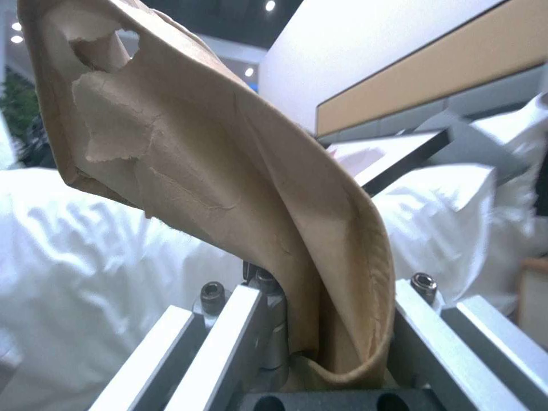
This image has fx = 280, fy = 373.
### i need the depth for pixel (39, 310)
382 millimetres

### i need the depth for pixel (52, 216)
383 millimetres

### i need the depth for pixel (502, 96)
1080 millimetres

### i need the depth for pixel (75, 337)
396 millimetres

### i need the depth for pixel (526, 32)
1029 millimetres

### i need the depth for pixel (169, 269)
422 millimetres

